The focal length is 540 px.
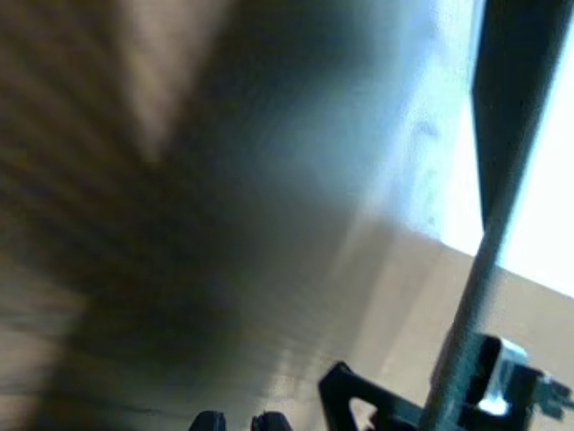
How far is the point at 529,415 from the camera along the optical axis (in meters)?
0.303

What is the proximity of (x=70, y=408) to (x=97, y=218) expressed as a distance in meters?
0.051

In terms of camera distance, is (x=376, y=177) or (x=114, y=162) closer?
(x=114, y=162)

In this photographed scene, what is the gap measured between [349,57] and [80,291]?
13.2 centimetres

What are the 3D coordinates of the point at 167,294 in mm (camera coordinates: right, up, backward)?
(-33, -22, -147)

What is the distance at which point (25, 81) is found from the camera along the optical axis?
80mm

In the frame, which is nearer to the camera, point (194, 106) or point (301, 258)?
point (194, 106)

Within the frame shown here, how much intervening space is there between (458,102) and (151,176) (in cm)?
41.8

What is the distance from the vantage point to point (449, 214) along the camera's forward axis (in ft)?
2.794

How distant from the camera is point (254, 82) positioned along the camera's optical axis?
0.145m

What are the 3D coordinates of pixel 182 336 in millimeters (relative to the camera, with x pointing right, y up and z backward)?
(-33, -38, -167)

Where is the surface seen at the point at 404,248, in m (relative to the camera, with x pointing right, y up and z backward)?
(0.120, -0.034, -0.572)

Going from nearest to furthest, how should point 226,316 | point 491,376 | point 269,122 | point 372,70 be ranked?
1. point 269,122
2. point 226,316
3. point 372,70
4. point 491,376

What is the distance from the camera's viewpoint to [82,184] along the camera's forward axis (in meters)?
0.099

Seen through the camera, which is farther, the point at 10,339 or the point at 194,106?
the point at 194,106

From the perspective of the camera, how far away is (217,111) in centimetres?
13.3

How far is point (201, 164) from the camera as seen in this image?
13.7cm

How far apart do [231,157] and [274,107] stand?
2.3cm

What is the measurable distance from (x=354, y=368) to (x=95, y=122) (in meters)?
0.575

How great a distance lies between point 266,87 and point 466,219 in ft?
2.430

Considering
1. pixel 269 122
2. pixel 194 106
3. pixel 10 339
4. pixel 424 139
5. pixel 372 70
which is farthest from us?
pixel 424 139

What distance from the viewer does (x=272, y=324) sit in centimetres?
25.5

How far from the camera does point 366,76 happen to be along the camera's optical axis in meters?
0.228
